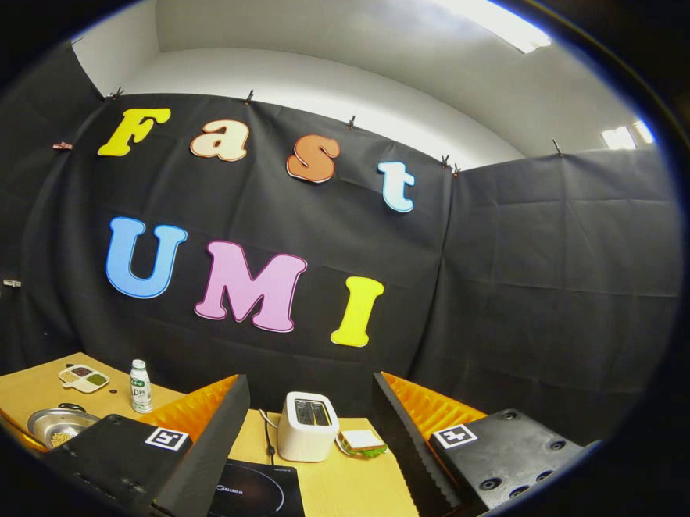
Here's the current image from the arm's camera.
Input: Let me know the depth of pixel column 319, row 311.
Output: Close to 92.6 centimeters.
Input: Which is the far one, pixel column 399, row 166 or pixel column 412, row 96?
Output: pixel column 412, row 96
Input: Which one is farther, camera-wise: pixel column 298, row 264 or pixel column 380, row 167?
Output: The farther one is pixel column 380, row 167.
Input: Find the distance between pixel column 239, row 170 and the camera.
Output: 93.4 centimeters, roughly.
